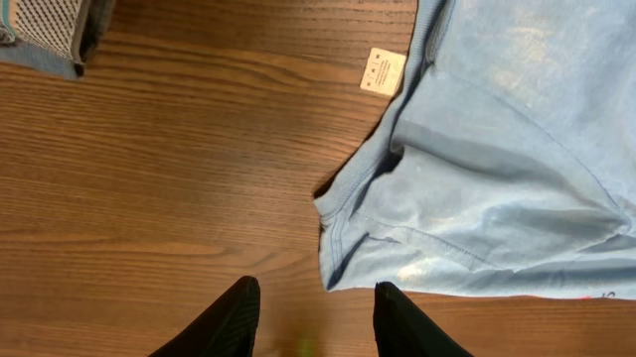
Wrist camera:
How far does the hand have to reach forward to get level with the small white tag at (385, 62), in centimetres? ~14.3 cm
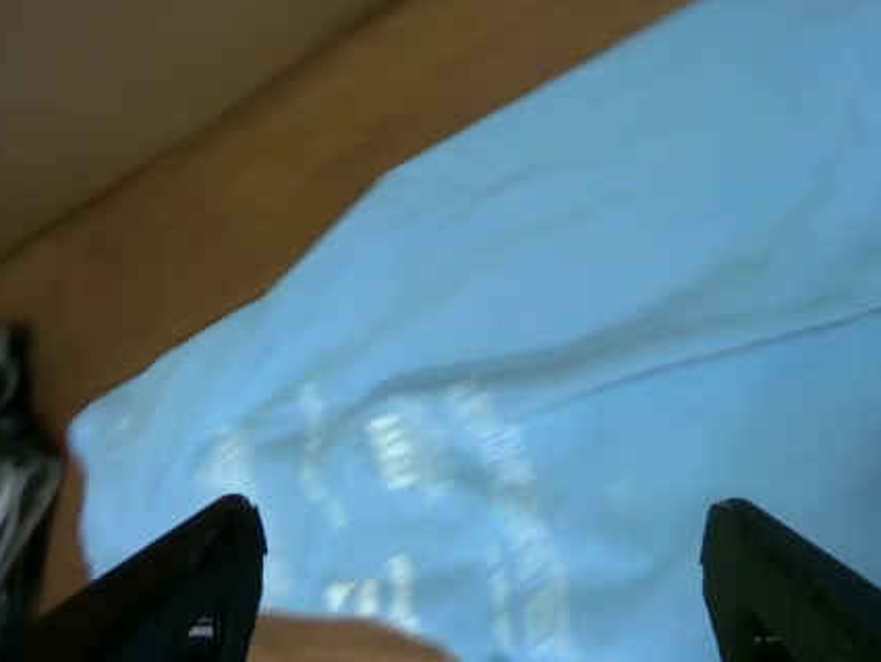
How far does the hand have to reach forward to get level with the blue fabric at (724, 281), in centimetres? ~19.0 cm
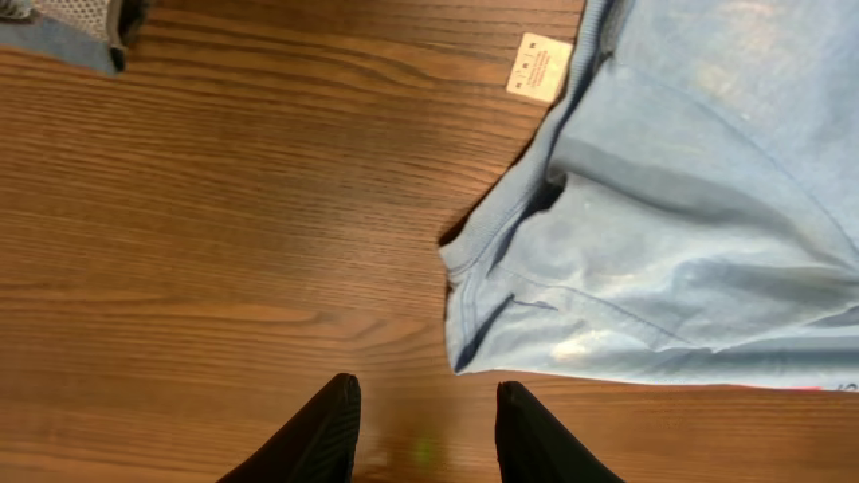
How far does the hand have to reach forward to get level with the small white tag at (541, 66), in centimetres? ~14.1 cm
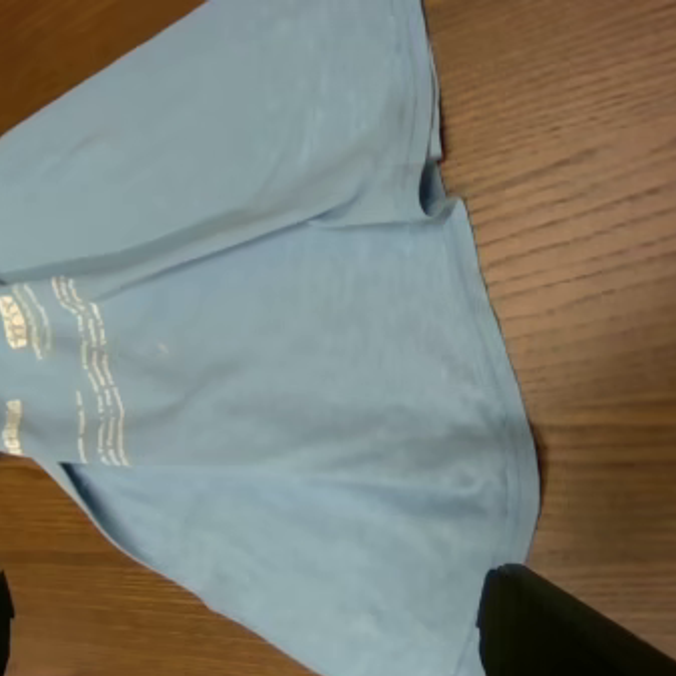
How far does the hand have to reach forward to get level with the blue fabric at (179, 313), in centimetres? ~32.7 cm
